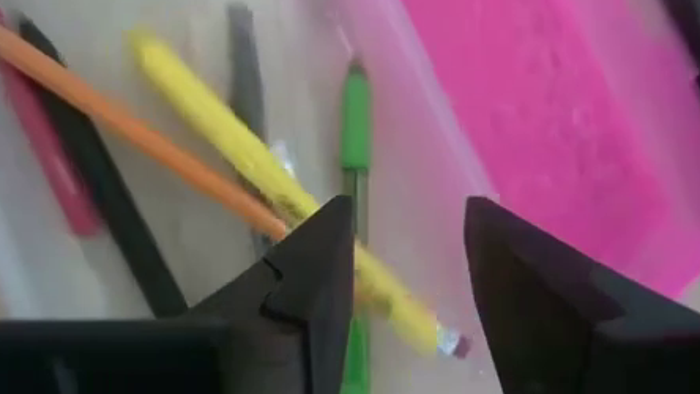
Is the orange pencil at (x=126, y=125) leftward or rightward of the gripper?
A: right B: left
B

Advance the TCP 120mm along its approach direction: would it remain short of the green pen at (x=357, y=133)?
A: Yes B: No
B

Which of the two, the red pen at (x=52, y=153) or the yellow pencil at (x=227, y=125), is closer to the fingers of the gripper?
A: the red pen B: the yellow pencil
B

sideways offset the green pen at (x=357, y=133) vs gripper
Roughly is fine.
Left: 13mm.

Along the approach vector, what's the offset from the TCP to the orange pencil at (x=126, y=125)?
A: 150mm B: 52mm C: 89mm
B

